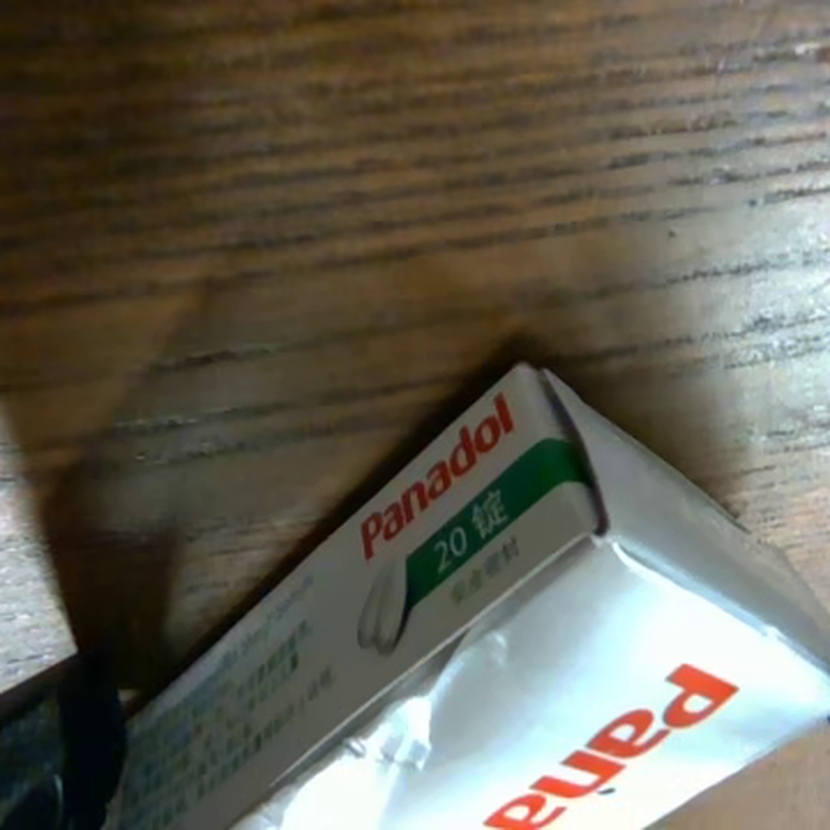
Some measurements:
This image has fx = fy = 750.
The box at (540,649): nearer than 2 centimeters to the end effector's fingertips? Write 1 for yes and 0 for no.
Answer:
0
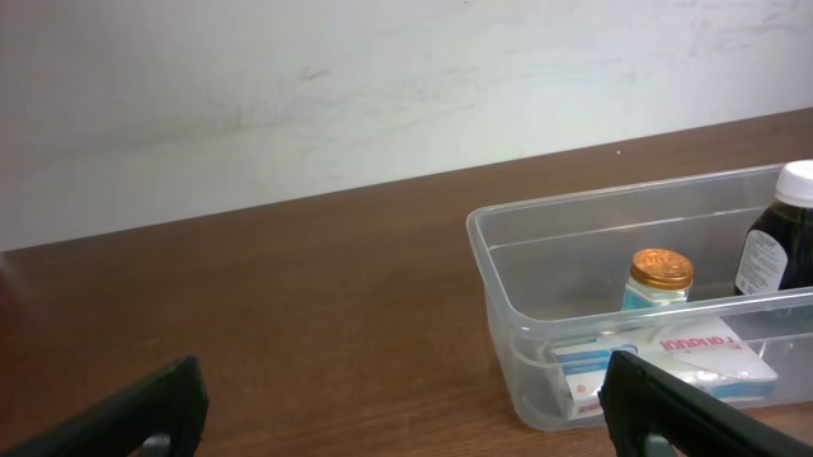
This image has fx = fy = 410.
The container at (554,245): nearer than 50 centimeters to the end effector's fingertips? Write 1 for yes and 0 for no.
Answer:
1
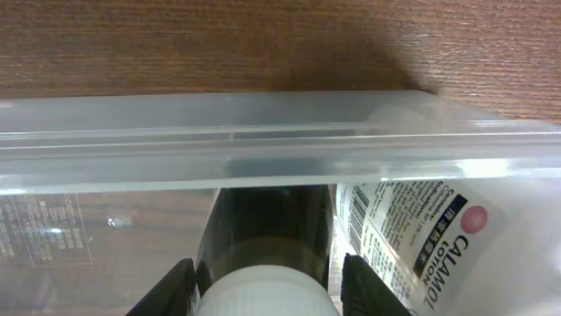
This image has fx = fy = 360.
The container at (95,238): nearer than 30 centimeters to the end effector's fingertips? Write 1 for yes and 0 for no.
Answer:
1
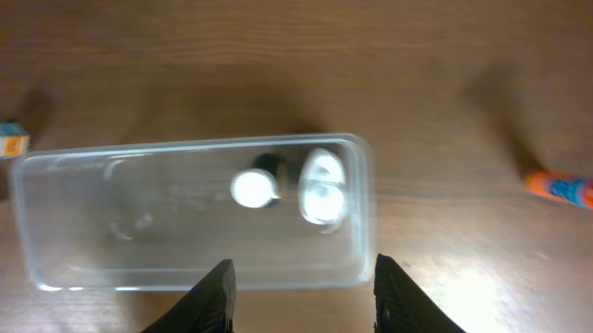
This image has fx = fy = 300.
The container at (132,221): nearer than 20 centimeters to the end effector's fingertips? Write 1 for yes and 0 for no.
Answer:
0
